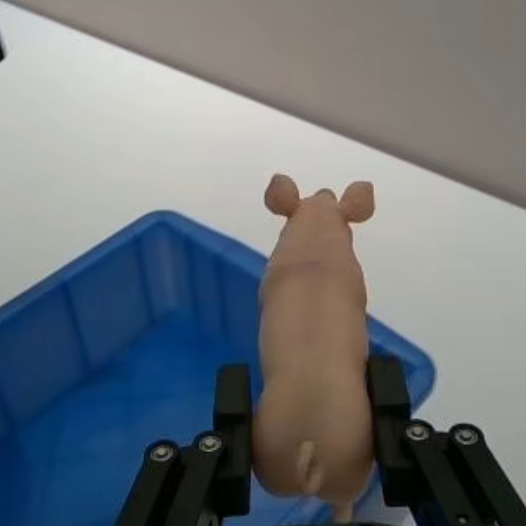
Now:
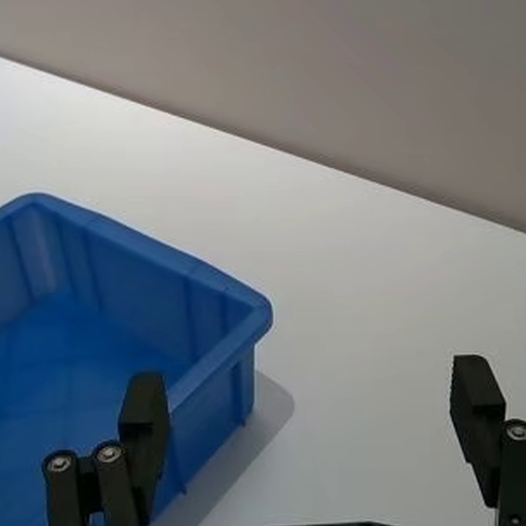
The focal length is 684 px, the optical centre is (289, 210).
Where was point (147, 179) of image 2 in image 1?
[261, 184]
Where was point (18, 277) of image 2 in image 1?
[140, 297]
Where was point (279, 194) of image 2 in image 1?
[402, 210]
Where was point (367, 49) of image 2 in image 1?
[514, 59]
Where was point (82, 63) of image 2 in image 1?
[186, 51]
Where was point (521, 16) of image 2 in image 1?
out of view
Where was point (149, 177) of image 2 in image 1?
[262, 182]
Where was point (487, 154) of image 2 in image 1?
out of view
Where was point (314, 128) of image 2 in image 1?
[440, 139]
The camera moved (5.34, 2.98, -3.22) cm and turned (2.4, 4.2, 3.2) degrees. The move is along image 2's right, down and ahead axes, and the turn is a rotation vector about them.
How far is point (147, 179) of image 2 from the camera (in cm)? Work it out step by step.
Same point in image 1: (261, 184)
Lens distortion: small
Corrected for the turn = (261, 184) rotated by (-2.4, -4.2, -3.2) degrees = (210, 216)
Shift in x = 210 - 147 = 63 px
Pixels from centre = 210 - 289 = -79 px
Depth = (focal length · move right - pixels from centre · move ahead) / shift = (684 · 5.34 - (-79) · (-3.22)) / 63 = (3652.56 - 254.38) / 63 = 3398.18 / 63 = 53.9 cm
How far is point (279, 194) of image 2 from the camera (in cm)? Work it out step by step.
Same point in image 1: (402, 210)
Lens distortion: small
Corrected for the turn = (402, 210) rotated by (-2.4, -4.2, -3.2) degrees = (352, 234)
Shift in x = 352 - 279 = 73 px
Pixels from centre = 352 - 289 = 63 px
Depth = (focal length · move right - pixels from centre · move ahead) / shift = (684 · 5.34 - 63 · (-3.22)) / 73 = (3652.56 - (-202.86)) / 73 = 3855.42 / 73 = 52.8 cm
